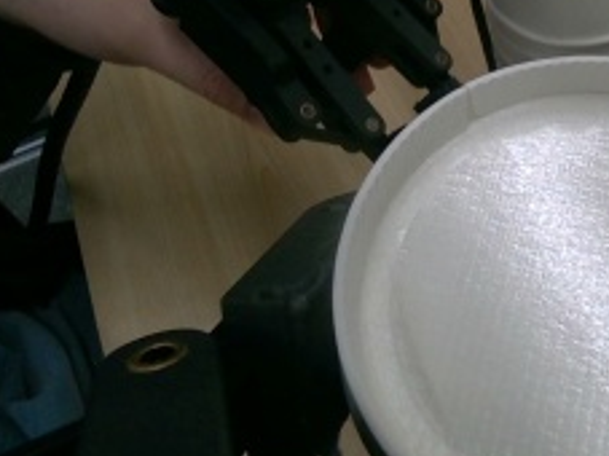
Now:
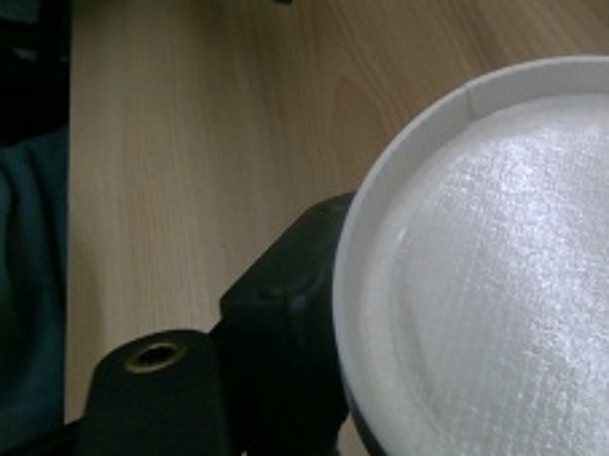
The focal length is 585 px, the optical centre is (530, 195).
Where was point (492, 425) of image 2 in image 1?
moved
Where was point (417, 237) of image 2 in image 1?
moved
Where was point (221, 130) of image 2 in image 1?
[208, 280]
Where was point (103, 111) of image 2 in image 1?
[113, 272]
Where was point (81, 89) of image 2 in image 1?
[92, 256]
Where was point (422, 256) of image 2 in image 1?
moved
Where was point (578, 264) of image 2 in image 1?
moved
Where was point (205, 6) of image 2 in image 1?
[178, 182]
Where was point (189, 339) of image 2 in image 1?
on the gripper
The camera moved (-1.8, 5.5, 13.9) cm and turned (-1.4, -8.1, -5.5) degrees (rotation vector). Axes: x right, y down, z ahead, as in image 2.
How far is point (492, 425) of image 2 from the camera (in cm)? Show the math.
In image 1: it moved, so can't triangulate
Estimated depth ≈ 6.8 cm
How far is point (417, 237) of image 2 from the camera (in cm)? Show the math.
In image 1: it moved, so can't triangulate
Estimated depth ≈ 8.0 cm
